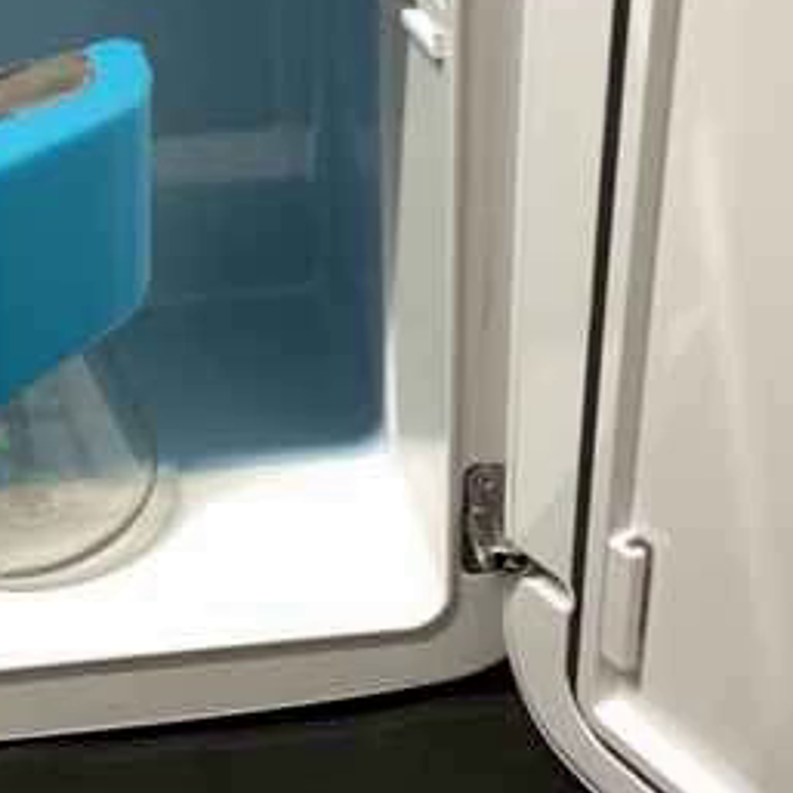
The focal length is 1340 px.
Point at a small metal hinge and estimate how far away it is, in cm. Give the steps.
Pixel: (485, 550)
Endpoints: (488, 463), (497, 570)
Size in the image = √((497 - 488)² + (570 - 463)²) = 107 px
Real size ≈ 2.8 cm
Distance from the camera = focal length × real size / size in the image = 1340 × 2.8 / 107 = 35.1 cm
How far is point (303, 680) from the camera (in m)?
0.384
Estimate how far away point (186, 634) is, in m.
0.383
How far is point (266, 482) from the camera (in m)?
0.445
